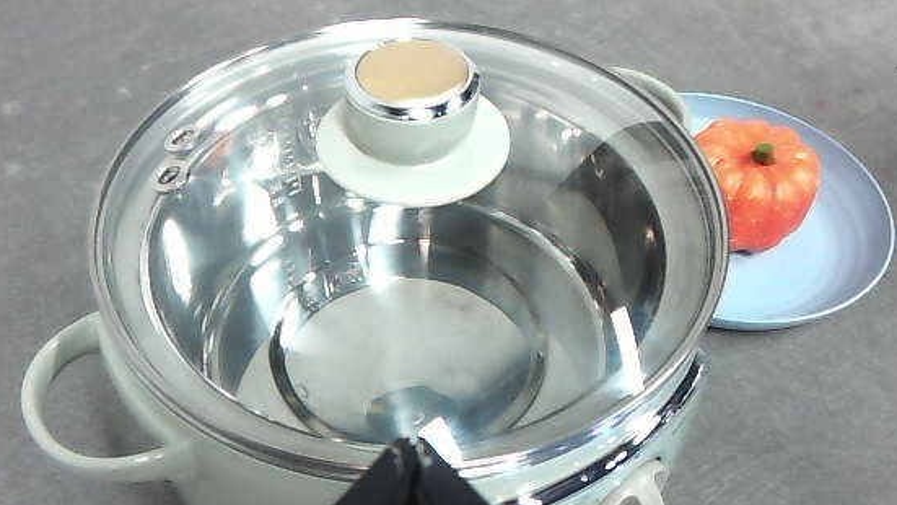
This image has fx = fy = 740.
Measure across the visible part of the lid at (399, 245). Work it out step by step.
Actual size ≈ 23.2 cm
Edges: (92, 266), (723, 224)
Size in pixels = √((723 − 92)² + (266 − 224)²) = 632 px
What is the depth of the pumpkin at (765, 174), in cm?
44.8
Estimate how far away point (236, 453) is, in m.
0.231
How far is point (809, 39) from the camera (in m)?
0.608
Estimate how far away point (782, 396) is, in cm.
39.8
